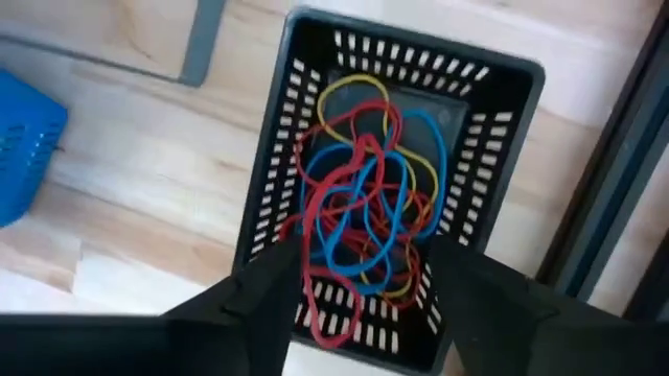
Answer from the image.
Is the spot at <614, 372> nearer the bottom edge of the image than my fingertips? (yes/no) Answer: Yes.
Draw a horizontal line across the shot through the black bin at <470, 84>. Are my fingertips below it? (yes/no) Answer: Yes.
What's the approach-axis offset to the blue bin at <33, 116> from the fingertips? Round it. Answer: Approx. 4 inches.
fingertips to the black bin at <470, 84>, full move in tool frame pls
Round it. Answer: Right by 2 inches / up by 2 inches / forward by 3 inches.
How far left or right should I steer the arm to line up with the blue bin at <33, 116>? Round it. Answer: Left by 7 inches.
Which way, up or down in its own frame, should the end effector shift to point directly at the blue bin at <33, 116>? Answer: Up.
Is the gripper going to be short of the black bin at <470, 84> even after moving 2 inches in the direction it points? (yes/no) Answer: Yes.
